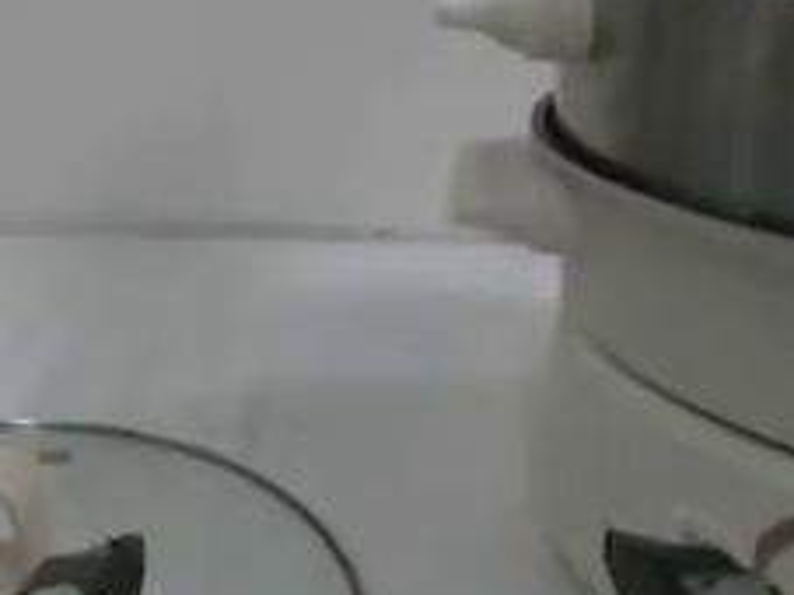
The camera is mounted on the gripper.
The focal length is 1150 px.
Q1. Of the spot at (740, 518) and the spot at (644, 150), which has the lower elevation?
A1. spot at (740, 518)

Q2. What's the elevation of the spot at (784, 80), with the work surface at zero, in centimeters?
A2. 18.7

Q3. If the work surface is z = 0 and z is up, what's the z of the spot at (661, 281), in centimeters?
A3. 12.7

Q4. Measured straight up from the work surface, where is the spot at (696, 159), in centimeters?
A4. 16.3

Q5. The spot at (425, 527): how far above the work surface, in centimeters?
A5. 0.0

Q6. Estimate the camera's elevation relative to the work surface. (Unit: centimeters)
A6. 23.9

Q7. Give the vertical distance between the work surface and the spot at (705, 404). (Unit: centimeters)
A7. 9.7

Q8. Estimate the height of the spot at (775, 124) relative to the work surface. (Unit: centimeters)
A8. 17.7

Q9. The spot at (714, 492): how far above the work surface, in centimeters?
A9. 7.5

